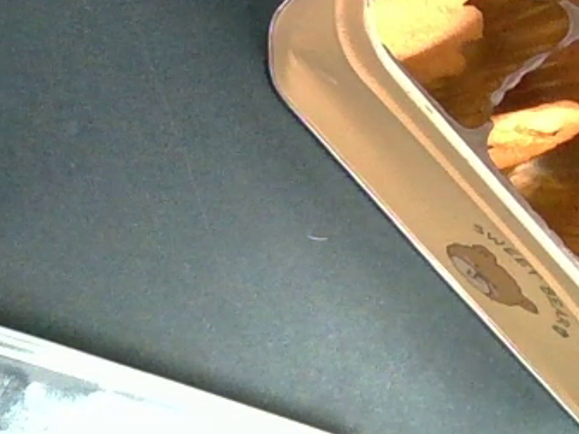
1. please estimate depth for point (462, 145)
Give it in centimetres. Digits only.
17.6
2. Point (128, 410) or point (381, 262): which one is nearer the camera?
point (128, 410)
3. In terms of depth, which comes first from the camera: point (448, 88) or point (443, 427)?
point (448, 88)
